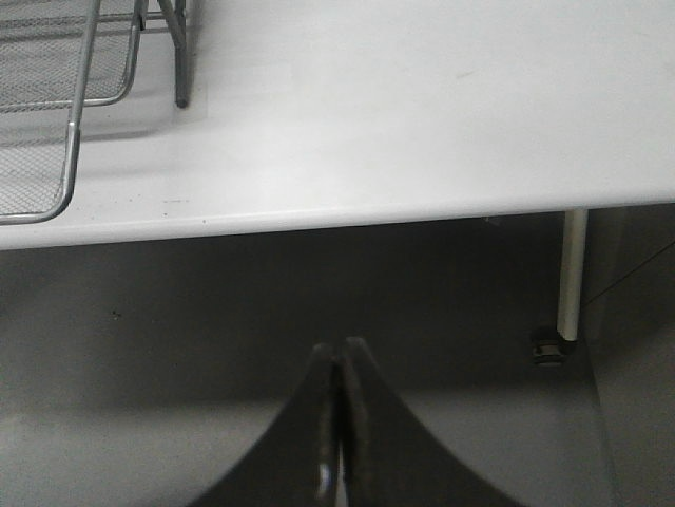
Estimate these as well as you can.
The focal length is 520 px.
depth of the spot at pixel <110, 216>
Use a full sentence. From the viewpoint of this photo, the spot at pixel <110, 216> is 0.416 meters away.
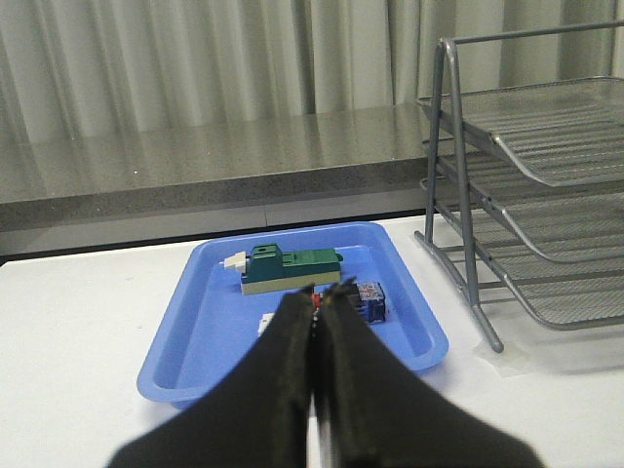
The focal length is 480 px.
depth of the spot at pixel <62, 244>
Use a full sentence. From the viewpoint of this photo, the spot at pixel <62, 244> is 0.761 meters away.
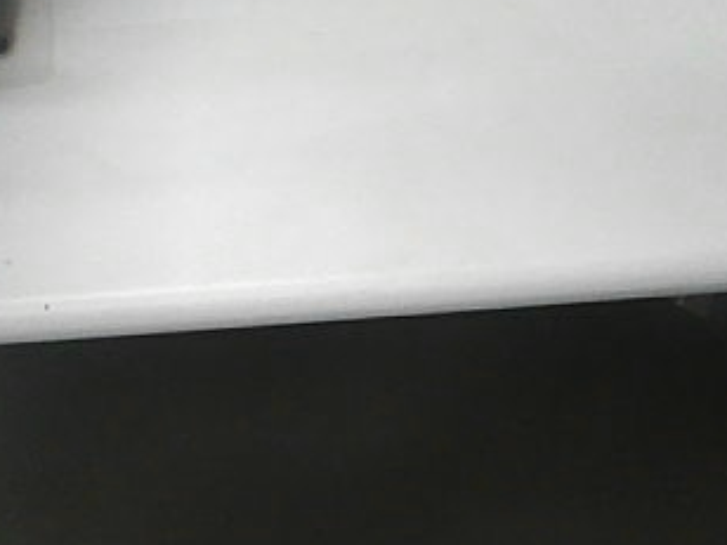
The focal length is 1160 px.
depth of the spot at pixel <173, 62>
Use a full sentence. From the viewpoint of this photo, the spot at pixel <173, 62> is 0.452 meters away.
